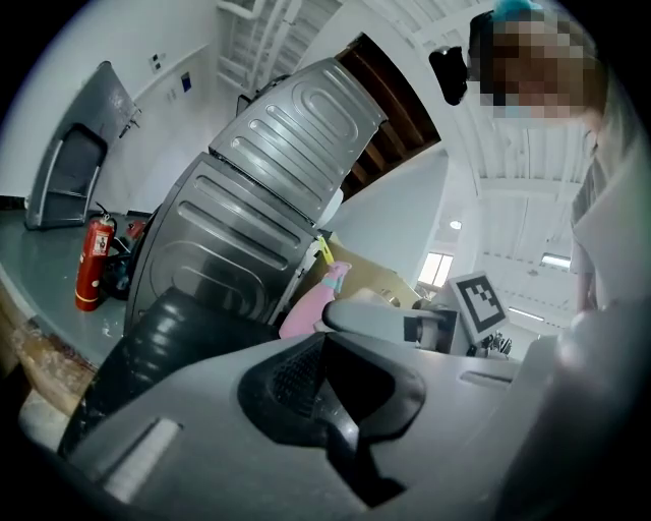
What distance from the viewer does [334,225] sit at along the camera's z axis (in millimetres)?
2218

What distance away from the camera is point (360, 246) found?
1.603m

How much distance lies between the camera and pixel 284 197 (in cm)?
52.5

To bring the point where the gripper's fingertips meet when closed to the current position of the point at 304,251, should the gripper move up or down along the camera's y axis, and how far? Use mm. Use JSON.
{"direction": "up", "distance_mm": 81}

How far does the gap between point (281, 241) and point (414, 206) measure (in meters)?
1.332

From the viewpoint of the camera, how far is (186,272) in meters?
0.395

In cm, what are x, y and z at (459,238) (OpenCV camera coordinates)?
(171.1, -25.9, 158.8)

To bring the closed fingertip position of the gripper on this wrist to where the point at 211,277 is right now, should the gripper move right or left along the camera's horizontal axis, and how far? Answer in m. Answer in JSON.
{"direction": "left", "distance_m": 0.389}

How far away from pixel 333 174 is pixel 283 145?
235mm

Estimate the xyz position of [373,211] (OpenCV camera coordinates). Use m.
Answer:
(0.566, -0.559, 1.705)

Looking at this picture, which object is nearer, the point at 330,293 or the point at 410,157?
the point at 330,293

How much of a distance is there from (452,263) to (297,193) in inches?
77.27

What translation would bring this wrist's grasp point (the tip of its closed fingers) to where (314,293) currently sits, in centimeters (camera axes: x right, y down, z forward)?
(-3.0, 1.8, 19.9)

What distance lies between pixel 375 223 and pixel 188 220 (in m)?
1.575

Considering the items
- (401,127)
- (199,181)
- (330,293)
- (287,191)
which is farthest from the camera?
(401,127)

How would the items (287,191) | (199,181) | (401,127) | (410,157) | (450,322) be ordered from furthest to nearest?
1. (410,157)
2. (401,127)
3. (287,191)
4. (199,181)
5. (450,322)

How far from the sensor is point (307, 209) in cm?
58.2

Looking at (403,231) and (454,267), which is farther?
(454,267)

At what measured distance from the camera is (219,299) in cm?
46.4

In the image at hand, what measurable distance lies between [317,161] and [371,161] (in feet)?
4.476

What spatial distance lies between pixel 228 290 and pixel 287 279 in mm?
222

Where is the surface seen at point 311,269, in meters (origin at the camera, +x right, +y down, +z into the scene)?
(-0.083, 0.063, 0.927)

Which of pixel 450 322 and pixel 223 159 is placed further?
pixel 223 159

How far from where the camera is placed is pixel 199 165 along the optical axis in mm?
356

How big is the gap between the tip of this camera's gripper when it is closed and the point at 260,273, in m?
0.486

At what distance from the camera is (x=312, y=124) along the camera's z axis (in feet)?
1.668

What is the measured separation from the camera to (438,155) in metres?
1.300
